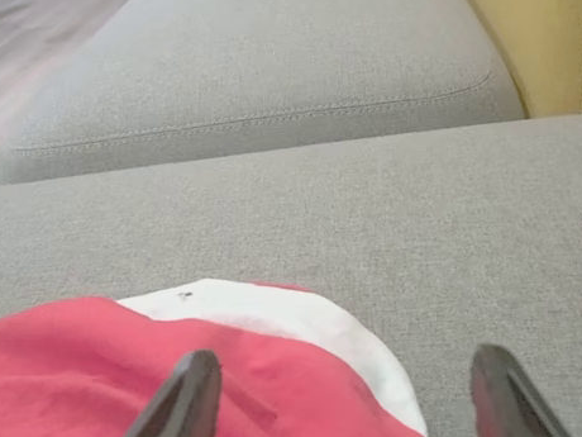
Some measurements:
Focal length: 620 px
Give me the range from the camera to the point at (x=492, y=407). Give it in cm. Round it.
9
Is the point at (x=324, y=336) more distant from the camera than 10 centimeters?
Yep.
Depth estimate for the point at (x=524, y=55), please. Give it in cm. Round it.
65
